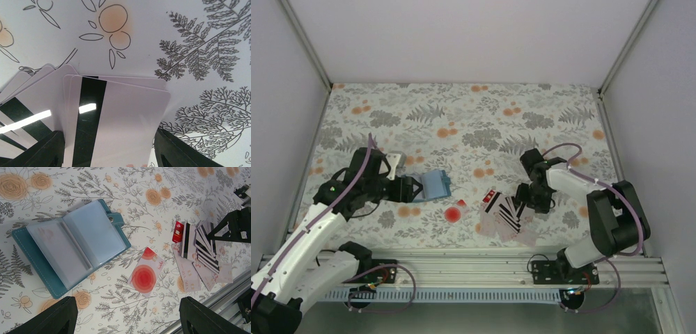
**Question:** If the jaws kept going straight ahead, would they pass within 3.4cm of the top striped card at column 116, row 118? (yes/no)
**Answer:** Yes

